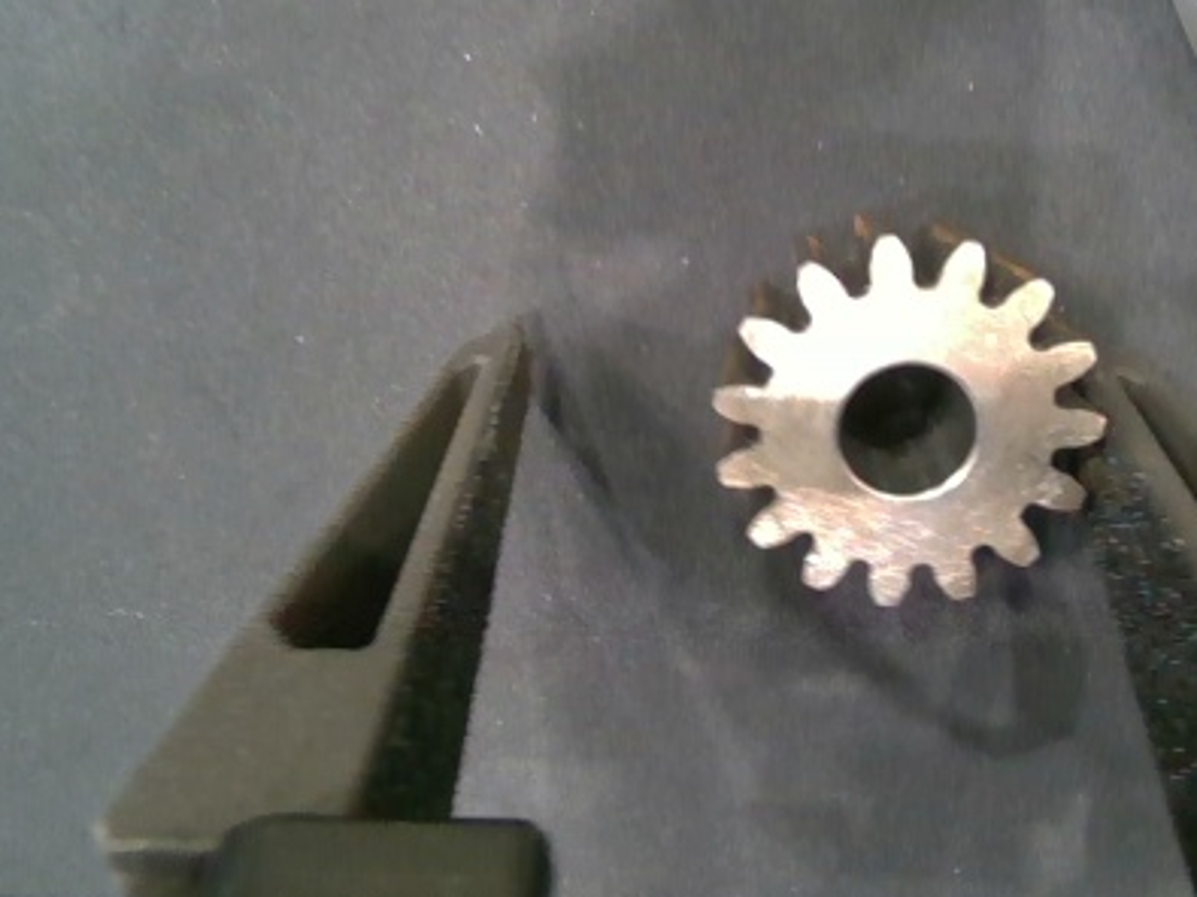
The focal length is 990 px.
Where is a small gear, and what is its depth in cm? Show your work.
Position in the image: (910, 422)
Edge pixels: (895, 236), (921, 565)
Size in the image = √((921 - 895)² + (565 - 236)²) = 330 px
Physical size ≈ 4.0 cm
Distance from the camera = focal length × physical size / size in the image = 990 × 4.0 / 330 = 12.0 cm
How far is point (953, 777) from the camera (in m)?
0.148
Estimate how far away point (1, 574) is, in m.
0.145
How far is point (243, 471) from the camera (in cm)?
13.9
